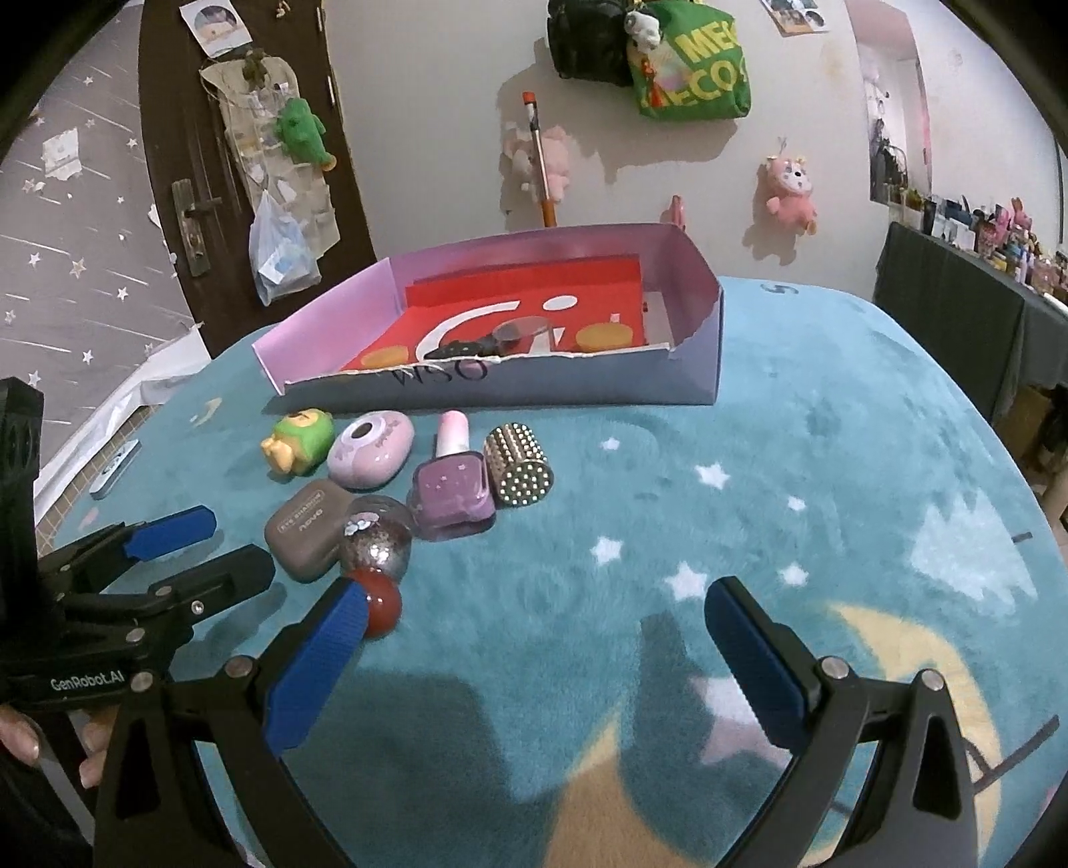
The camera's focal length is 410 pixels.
If the studded gold cylinder at (x=519, y=465) were turned to face away from the yellow-green duck toy, which way would it face in the image, left or right?
(A) right
(B) left
(A)
Turn the picture a quarter turn clockwise: would the yellow-green duck toy be below or above the studded gold cylinder at (x=519, y=465)?
(A) below
(B) above
(B)
Pushing it toward the image centre, which direction does the pink oval case at (x=371, y=446) go: right or left?
(A) right
(B) left
(A)
